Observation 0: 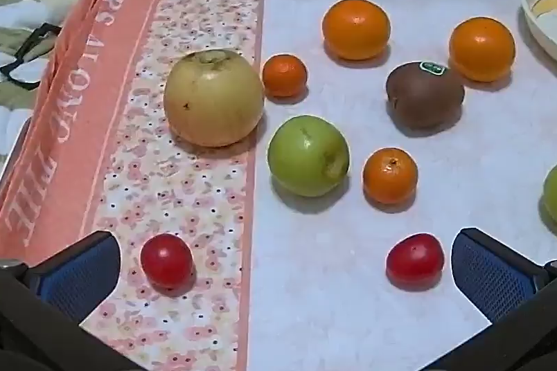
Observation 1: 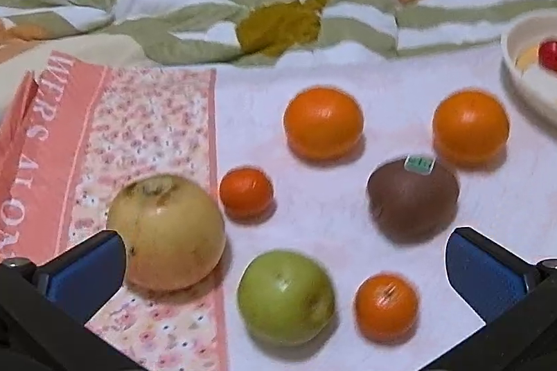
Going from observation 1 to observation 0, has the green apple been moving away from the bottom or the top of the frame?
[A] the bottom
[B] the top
A

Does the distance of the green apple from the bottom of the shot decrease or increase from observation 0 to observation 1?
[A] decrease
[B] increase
A

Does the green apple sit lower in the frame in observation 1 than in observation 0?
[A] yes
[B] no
A

